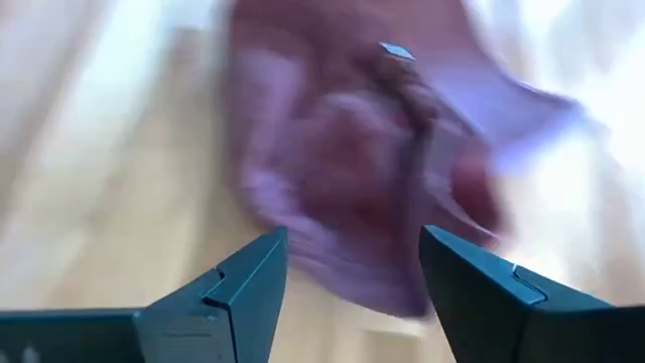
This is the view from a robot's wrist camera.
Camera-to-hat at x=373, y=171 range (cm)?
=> approx. 18.0 centimetres
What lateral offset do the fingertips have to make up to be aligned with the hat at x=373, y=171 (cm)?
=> right: 1.3 centimetres
